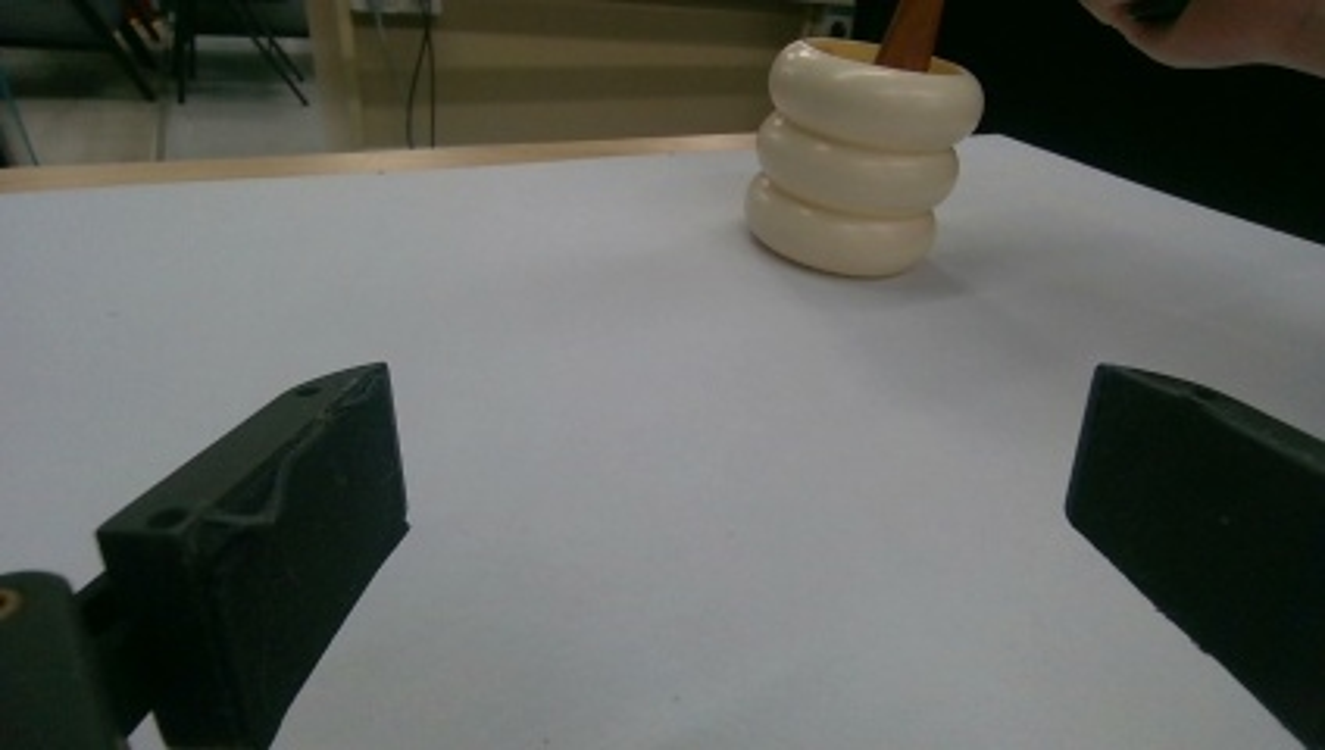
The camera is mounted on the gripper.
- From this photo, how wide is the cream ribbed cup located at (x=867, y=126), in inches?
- Maybe 3.9 inches.
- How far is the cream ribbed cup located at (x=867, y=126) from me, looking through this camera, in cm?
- 30.4 centimetres or so.
